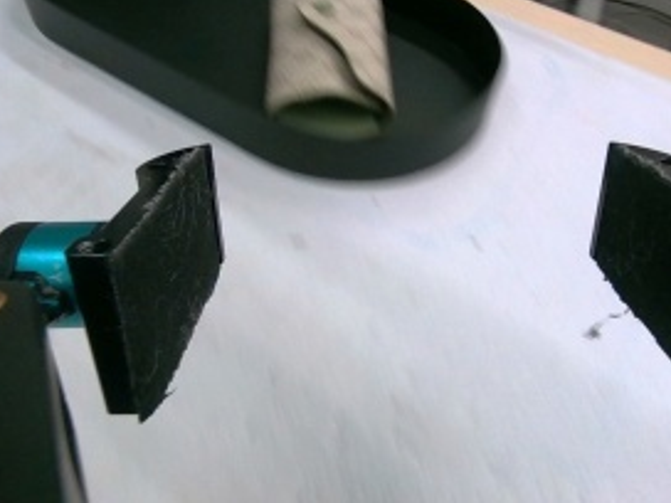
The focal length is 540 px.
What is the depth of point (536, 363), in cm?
19.8
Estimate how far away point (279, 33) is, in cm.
27.7
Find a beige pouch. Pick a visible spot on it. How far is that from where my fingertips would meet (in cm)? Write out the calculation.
Where the fingertips would meet: pixel (406, 247), depth: about 11.2 cm
Beige pouch: pixel (331, 89), depth: about 24.6 cm
Ahead = object depth - fingertip depth = 24.6 - 11.2 = 13.4 cm
Right of the fingertips: about -2.3 cm
Down from the fingertips: about -6.3 cm
Total distance = sqrt(ahead^2 + right^2 + down^2) = sqrt(13.4^2 + (-2.3)^2 + (-6.3)^2) = 15.0 cm
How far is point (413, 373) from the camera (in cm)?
19.1
